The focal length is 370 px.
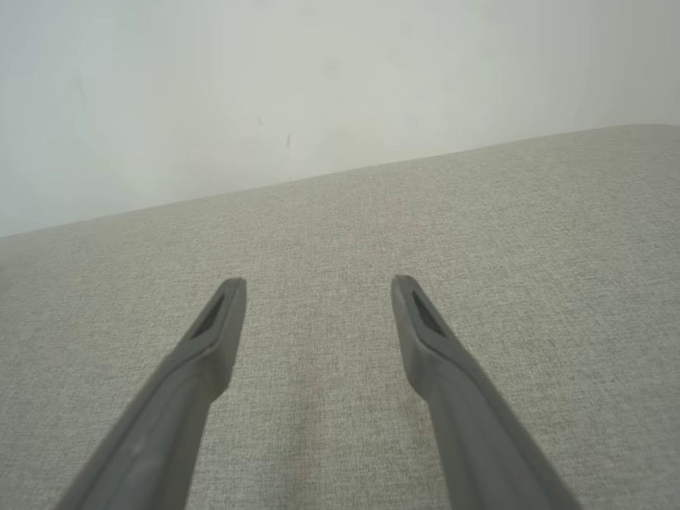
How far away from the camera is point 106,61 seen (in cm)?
45.5

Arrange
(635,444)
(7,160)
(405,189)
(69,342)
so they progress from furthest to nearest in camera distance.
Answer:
(7,160) > (405,189) > (69,342) > (635,444)

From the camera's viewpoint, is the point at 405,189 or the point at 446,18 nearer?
the point at 405,189

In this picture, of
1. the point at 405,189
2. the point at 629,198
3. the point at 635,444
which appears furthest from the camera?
the point at 405,189

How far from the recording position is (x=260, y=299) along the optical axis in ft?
0.731

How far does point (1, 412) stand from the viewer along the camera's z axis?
0.188m

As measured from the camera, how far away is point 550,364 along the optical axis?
161 millimetres

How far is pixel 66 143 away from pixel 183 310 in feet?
1.504

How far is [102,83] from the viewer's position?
46.9cm

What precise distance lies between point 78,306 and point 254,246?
0.128 m

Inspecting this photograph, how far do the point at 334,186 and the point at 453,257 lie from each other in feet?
0.522

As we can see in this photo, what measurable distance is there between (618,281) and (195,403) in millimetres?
210

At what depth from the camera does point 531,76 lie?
46.4 centimetres

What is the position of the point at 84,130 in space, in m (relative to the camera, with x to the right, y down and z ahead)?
(-0.364, -0.178, 0.503)

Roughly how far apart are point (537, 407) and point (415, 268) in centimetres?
9.7

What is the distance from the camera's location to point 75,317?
23.8cm

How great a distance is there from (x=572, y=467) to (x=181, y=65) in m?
0.541

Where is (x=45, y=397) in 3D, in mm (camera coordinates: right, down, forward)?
(-159, 77, 191)

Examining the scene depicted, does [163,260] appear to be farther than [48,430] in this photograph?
Yes

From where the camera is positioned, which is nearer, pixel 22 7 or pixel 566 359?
pixel 566 359

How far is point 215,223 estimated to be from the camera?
1.052 feet

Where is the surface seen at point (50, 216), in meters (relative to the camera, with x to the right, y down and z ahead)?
(-0.473, -0.063, 0.575)

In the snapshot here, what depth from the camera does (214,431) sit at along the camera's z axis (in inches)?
6.38
